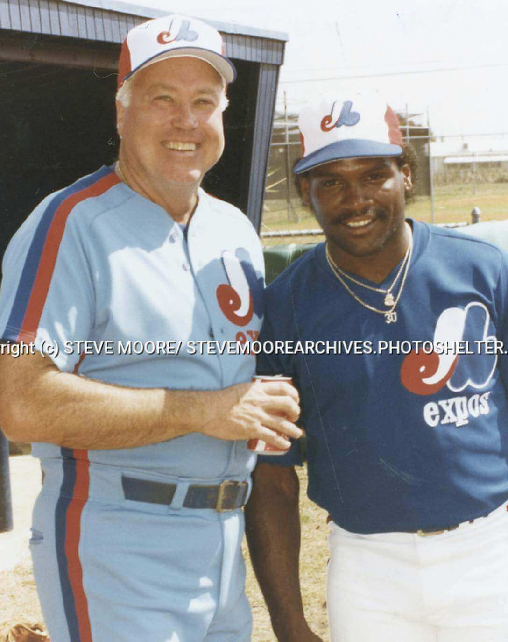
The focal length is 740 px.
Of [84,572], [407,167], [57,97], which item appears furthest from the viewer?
[57,97]

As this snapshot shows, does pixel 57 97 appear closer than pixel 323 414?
No

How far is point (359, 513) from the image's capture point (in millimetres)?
2080

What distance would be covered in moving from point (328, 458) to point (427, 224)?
0.79m

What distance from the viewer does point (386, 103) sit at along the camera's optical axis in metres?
2.28

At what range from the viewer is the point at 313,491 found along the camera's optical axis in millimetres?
2275

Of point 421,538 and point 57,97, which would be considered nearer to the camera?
point 421,538

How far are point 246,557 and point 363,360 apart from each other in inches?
139

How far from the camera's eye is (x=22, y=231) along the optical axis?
196cm

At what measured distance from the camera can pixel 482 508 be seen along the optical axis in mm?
2018

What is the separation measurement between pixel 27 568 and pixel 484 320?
12.7 ft

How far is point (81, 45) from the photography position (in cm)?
484

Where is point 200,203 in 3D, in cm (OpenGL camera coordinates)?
(-17, 38, -237)

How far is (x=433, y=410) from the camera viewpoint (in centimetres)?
202

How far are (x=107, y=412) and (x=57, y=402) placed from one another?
0.42ft

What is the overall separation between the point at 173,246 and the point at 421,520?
3.40 feet

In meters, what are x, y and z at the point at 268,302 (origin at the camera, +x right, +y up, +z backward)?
(0.05, 0.06, -2.35)

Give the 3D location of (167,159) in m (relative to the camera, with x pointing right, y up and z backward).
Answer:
(-0.25, 0.48, -2.17)

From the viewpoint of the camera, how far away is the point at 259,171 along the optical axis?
5.91 m

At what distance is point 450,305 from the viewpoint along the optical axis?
2068mm

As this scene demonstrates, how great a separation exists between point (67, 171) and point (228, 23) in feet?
6.60

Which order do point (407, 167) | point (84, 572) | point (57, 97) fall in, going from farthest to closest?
point (57, 97), point (407, 167), point (84, 572)

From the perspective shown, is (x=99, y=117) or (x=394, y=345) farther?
(x=99, y=117)
